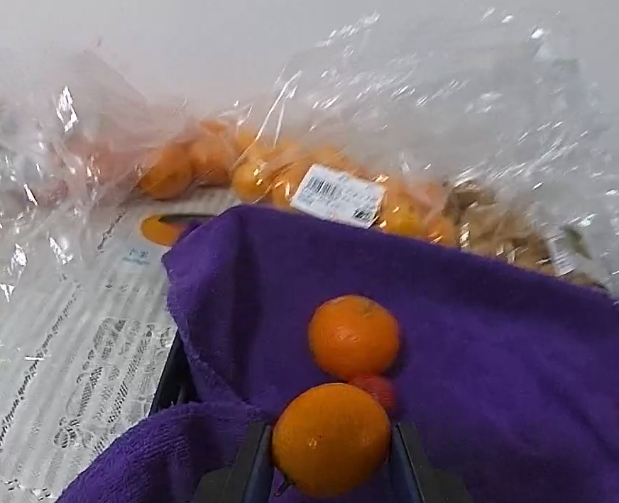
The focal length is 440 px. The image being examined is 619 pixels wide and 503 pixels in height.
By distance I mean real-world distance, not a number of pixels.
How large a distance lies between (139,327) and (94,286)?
4.2 cm

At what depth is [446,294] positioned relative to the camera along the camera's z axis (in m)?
0.250

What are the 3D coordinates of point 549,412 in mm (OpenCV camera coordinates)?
(130, 83, 198)

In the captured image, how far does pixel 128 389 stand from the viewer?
0.171 m

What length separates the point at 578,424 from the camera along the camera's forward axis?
0.635ft

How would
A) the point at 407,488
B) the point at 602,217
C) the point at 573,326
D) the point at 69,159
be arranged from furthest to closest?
the point at 602,217
the point at 573,326
the point at 69,159
the point at 407,488

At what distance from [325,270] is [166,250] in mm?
97

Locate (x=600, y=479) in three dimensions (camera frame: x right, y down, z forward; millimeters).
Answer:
(150, 111, 163)

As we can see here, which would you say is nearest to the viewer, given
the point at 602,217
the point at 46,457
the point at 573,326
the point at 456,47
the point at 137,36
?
the point at 46,457

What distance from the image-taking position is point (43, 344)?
0.588 ft

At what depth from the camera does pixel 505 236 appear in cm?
29.8

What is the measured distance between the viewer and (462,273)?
24.9cm

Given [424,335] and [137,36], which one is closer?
[424,335]

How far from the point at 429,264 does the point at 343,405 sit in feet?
0.497

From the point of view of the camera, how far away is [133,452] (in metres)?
0.112

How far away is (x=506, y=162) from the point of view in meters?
0.324

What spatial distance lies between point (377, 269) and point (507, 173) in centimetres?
16.0

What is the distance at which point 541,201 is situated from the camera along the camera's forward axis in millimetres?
300

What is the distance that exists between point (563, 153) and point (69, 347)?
1.182 ft

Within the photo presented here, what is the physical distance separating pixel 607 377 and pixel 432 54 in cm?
27.0

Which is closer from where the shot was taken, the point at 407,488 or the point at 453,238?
the point at 407,488

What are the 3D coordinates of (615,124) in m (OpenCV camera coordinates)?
(0.234, -0.111, 0.270)
